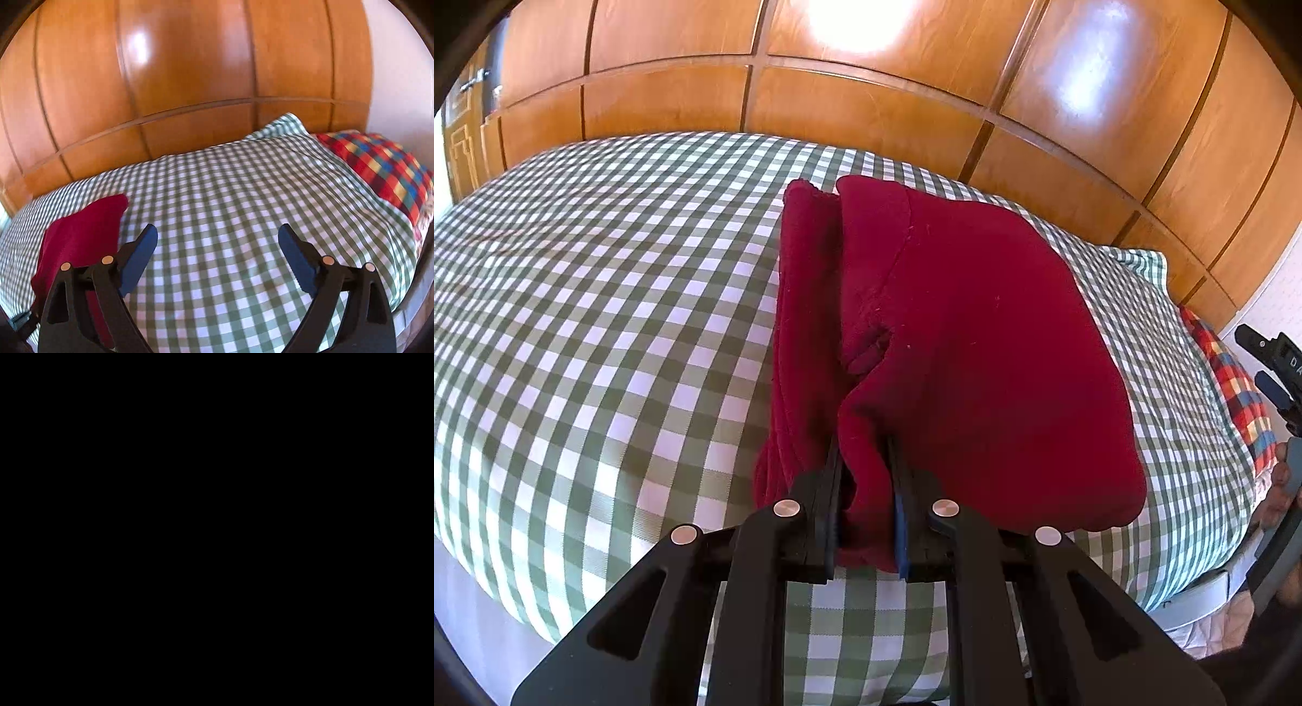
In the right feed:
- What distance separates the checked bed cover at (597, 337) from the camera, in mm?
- 176 millimeters
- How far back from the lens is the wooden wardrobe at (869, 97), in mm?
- 385 millimeters
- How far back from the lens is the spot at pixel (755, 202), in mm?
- 307 millimeters
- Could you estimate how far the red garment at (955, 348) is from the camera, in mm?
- 120 millimeters
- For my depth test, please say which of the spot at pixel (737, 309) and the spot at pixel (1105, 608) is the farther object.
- the spot at pixel (737, 309)
